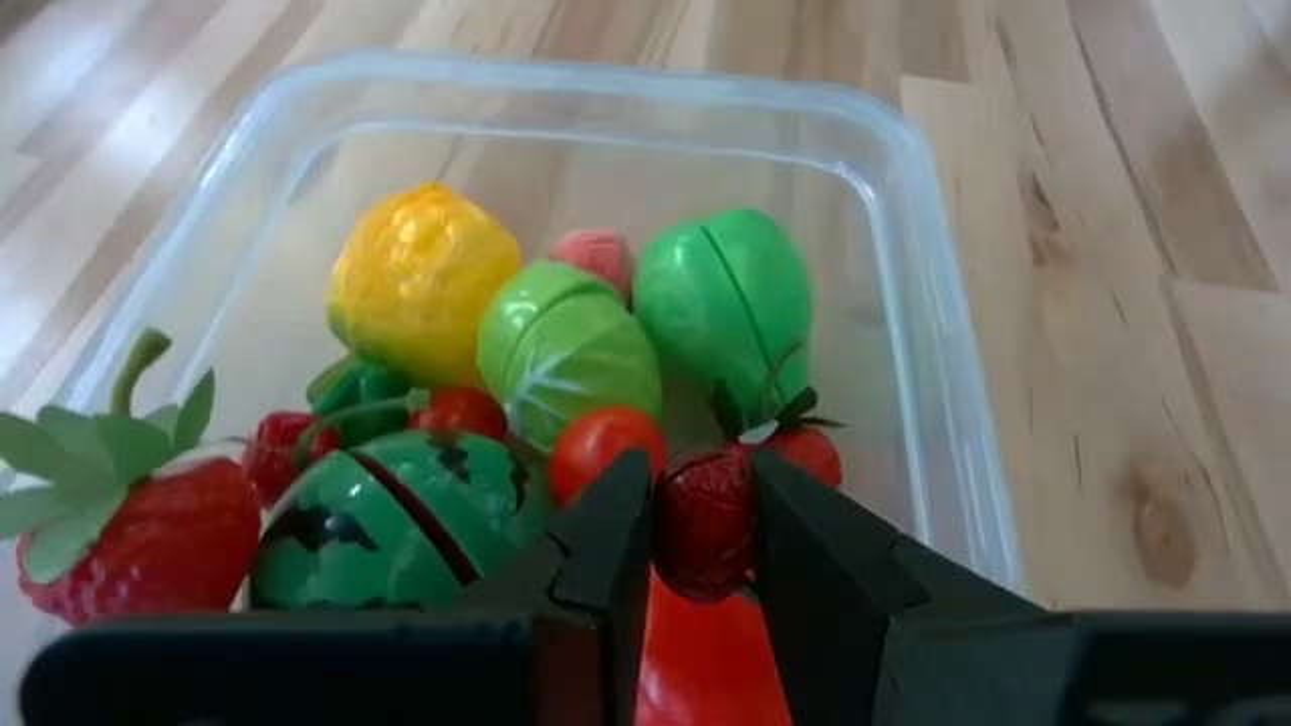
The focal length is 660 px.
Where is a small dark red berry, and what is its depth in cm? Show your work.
Pixel: (707, 523)
Edge pixels: (703, 452), (703, 601)
Size in the image = 601 − 452 = 149 px
Actual size ≈ 2.1 cm
Distance from the camera = focal length × actual size / size in the image = 660 × 2.1 / 149 = 9.3 cm
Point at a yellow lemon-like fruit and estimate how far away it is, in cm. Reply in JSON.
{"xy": [420, 279], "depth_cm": 16.1}
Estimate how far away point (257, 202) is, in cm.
23.5
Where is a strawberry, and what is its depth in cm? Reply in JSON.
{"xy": [148, 529], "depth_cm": 9.6}
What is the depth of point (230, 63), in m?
0.277
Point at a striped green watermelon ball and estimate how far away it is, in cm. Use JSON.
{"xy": [398, 529], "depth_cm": 11.2}
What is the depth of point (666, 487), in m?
0.095
